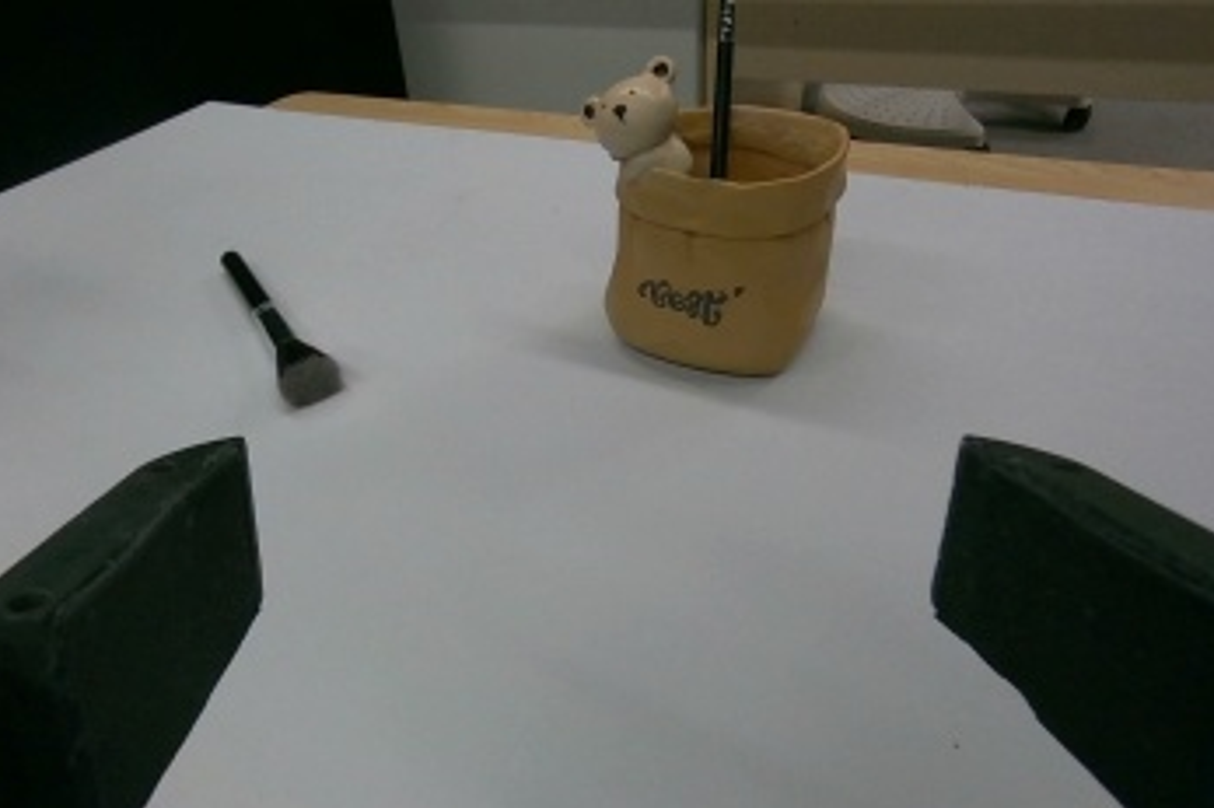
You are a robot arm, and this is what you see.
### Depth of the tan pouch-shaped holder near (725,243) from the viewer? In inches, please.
The depth is 9.8 inches.

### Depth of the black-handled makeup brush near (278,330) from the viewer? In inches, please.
The depth is 13.0 inches.

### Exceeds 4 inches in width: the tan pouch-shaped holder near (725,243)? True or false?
false

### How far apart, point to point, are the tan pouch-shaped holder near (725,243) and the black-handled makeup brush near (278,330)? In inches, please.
About 7.6 inches, straight-line.

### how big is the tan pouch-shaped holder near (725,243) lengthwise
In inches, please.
It's about 4.0 inches long.

